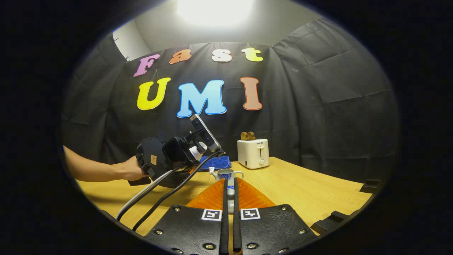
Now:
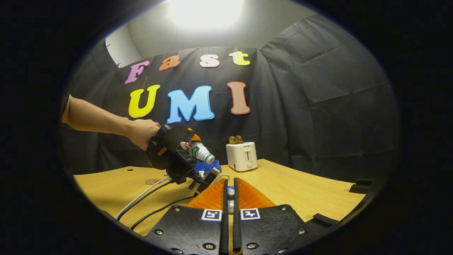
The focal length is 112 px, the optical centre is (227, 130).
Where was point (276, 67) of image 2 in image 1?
[289, 65]
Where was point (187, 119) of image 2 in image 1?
[198, 112]
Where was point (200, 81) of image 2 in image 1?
[212, 75]
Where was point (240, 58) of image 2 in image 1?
[252, 54]
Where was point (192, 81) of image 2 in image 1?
[204, 75]
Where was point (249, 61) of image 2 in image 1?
[262, 58]
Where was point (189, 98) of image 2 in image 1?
[200, 92]
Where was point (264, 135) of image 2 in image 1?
[275, 132]
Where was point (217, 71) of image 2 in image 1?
[229, 66]
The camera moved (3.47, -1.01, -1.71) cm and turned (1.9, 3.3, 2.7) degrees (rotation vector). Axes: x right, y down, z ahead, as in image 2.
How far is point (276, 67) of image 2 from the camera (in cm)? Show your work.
In image 1: (289, 65)
Lens distortion: too large to triangulate
Depth by eye ≈ 77.3 cm
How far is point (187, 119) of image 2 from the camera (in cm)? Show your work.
In image 1: (198, 112)
Lens distortion: small
With the camera's turn undone = (198, 112) rotated by (-1.9, -3.3, -2.7) degrees = (190, 117)
Shift in x = 190 - 187 = 3 px, too small to triangulate
Depth by eye ≈ 77.2 cm
